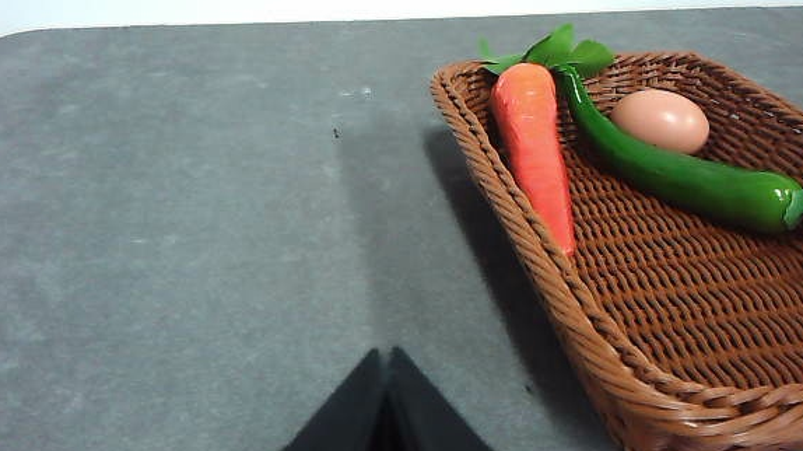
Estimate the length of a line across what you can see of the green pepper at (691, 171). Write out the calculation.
Actual span ≈ 14.2 cm
Endpoints: (569, 108), (794, 225)
Apparent span = √((794 − 569)² + (225 − 108)²) = 254 px
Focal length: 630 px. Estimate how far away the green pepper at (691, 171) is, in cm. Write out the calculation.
Distance = focal length × actual span / apparent span = 630 × 14.2 / 254 = 35.2 cm
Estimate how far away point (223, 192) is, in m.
0.412
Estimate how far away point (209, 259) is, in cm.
35.2
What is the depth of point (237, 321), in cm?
31.1
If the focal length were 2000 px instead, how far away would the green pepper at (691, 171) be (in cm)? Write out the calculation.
Distance = focal length × actual span / apparent span = 2000 × 14.2 / 254 = 111.8 cm
